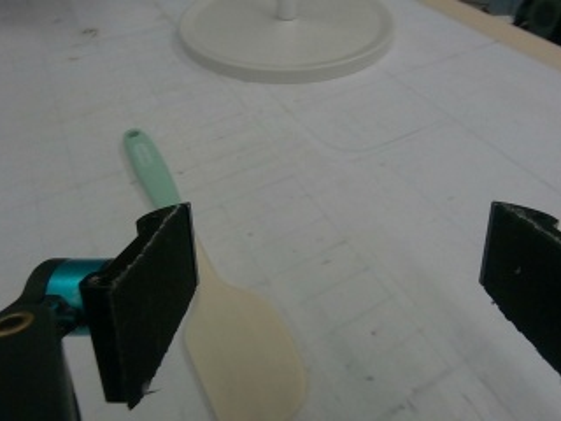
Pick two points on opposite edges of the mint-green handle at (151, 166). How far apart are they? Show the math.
True size ≈ 1.8 cm
Edge pixels: (137, 175), (163, 161)
Apparent size = √((163 - 137)² + (175 - 161)²) = 30 px
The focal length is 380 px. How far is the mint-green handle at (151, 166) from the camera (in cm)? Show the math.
Distance = focal length × true size / apparent size = 380 × 1.8 / 30 = 22.8 cm
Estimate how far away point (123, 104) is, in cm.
29.0
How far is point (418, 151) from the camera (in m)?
0.25
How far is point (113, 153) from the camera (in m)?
0.25
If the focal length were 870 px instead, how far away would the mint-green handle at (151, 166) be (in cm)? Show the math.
Distance = focal length × true size / apparent size = 870 × 1.8 / 30 = 52.2 cm
